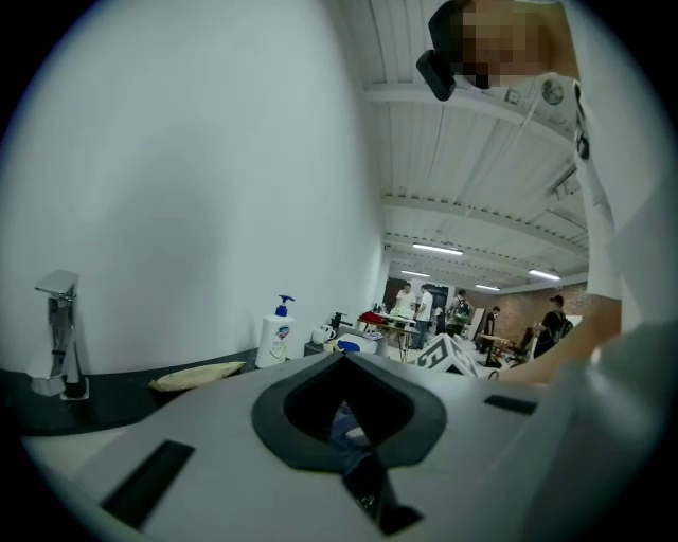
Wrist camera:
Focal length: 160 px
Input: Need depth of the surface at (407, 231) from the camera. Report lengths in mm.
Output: 4042
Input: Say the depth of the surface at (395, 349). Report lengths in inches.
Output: 116.1
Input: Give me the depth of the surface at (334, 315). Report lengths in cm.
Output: 127.9
